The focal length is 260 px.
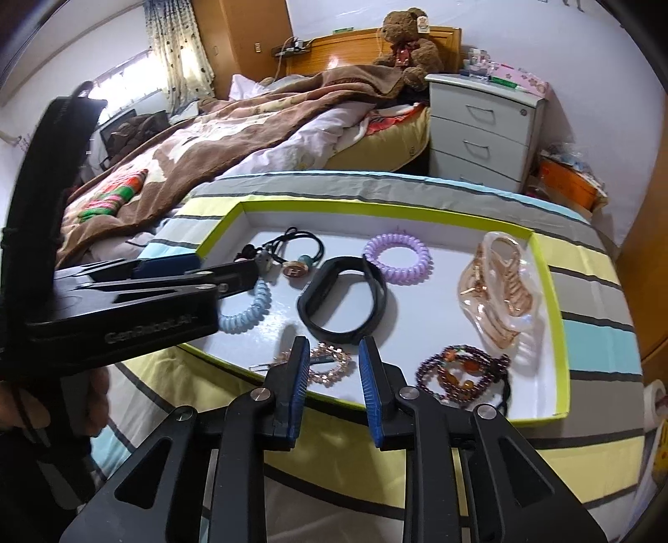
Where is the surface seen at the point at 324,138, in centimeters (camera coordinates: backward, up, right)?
(-59.6, 36.8, -2.0)

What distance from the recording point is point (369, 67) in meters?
0.793

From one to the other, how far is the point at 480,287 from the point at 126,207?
80.9cm

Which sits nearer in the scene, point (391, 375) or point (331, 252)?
point (391, 375)

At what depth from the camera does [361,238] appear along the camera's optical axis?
0.222 m

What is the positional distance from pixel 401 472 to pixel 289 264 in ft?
0.529

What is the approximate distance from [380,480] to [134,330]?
136mm

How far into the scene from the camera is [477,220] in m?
0.179

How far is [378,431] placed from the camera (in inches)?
2.63

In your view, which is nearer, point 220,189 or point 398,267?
point 398,267

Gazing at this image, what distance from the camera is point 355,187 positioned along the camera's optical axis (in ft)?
0.926

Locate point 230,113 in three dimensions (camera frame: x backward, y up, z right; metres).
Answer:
(-1.121, 0.924, -0.561)

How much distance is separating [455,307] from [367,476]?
0.409 ft

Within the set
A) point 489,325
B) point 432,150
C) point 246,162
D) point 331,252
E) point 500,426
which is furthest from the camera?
point 432,150

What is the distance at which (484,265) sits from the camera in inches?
5.26

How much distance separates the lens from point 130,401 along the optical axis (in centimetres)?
14.7

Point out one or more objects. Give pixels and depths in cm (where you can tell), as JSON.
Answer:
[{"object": "purple coil tie", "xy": [397, 252]}, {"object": "black wristband", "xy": [342, 299], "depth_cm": 18.5}, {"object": "teal bead", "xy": [305, 261], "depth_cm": 19.9}, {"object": "blue coil hair tie", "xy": [246, 311]}, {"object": "rose-gold chain bracelet", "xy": [329, 363]}, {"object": "dark bead bracelet", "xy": [459, 371]}]

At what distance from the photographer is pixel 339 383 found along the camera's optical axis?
0.145 meters
